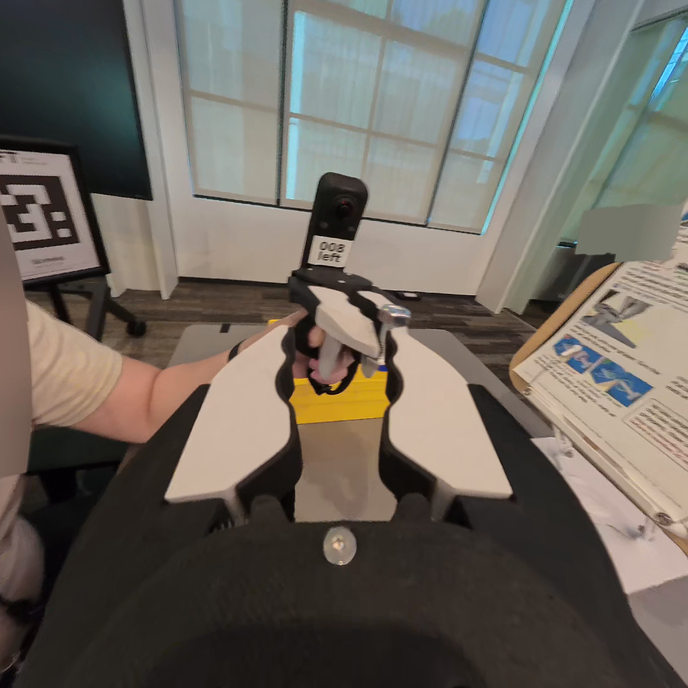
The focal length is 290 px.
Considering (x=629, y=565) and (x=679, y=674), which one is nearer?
(x=679, y=674)

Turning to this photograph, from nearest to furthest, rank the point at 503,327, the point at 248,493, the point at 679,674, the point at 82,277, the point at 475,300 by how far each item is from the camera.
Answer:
the point at 248,493 < the point at 679,674 < the point at 82,277 < the point at 503,327 < the point at 475,300

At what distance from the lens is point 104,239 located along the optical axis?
2.207 metres

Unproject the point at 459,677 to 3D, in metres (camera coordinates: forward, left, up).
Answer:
(0.038, -0.015, -0.043)

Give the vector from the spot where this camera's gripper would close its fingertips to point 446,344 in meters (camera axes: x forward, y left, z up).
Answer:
(0.697, -0.300, -0.009)

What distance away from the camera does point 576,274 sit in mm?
3764

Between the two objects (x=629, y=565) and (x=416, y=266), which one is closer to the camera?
(x=629, y=565)

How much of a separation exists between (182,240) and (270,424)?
9.859ft

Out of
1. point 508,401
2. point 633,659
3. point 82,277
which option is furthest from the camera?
point 82,277

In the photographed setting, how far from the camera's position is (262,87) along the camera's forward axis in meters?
2.229

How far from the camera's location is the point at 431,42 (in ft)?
7.611

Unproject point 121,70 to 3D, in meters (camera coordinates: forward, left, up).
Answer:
(0.963, 0.743, 0.912)

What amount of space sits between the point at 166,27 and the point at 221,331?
8.285 ft

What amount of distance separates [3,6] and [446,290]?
3471mm

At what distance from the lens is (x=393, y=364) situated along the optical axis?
0.102m

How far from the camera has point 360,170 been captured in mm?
2665

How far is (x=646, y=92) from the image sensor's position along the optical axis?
289.2 centimetres

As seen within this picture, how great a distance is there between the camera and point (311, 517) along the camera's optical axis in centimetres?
37.3

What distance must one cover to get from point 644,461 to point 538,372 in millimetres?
157

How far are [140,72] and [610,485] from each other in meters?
2.969

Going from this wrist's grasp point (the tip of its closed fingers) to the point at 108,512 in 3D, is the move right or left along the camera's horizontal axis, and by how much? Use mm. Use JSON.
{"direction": "left", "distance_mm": 46}

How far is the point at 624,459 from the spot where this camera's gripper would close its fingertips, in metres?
0.399

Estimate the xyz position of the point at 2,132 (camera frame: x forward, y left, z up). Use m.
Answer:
(0.965, 1.142, 0.707)

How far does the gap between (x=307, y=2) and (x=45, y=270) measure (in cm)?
266.5

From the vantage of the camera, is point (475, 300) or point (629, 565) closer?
point (629, 565)

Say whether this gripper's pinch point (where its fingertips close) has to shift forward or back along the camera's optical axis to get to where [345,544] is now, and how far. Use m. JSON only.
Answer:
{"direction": "back", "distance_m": 0.093}

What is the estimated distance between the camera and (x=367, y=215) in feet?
9.471
